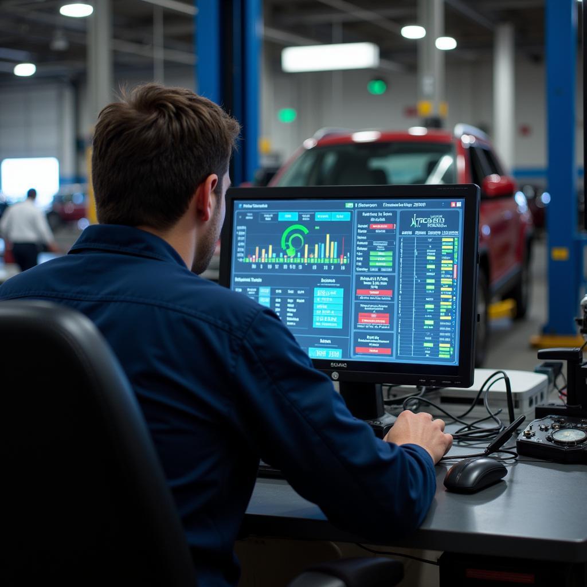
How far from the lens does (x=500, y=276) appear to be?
7234mm

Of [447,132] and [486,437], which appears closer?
[486,437]

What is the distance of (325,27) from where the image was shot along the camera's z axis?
21.7 m

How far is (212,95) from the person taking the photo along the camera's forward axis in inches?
273

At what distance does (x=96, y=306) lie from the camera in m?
1.33

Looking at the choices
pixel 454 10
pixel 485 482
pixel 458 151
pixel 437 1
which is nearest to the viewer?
pixel 485 482

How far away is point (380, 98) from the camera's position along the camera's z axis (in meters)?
26.6

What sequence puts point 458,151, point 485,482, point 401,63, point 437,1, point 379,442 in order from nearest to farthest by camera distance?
point 379,442 → point 485,482 → point 458,151 → point 437,1 → point 401,63

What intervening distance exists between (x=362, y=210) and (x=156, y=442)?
37.4 inches

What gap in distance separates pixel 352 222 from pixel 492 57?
25.0 meters

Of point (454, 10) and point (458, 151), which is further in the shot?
point (454, 10)

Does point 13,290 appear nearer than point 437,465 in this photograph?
Yes

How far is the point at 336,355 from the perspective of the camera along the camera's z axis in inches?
79.9

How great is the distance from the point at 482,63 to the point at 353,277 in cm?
2527

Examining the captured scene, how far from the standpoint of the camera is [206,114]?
1429mm

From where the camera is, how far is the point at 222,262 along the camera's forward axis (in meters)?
2.18

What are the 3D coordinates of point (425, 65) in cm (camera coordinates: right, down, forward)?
(154, -268, 1022)

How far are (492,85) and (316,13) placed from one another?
802 cm

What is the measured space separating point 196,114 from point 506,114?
2037 cm

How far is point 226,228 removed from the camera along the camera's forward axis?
7.11 ft

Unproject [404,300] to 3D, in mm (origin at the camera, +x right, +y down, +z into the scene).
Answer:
(251, 15, 1972)

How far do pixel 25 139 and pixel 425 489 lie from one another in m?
30.9

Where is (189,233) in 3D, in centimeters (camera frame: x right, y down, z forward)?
(-18, -10, 148)
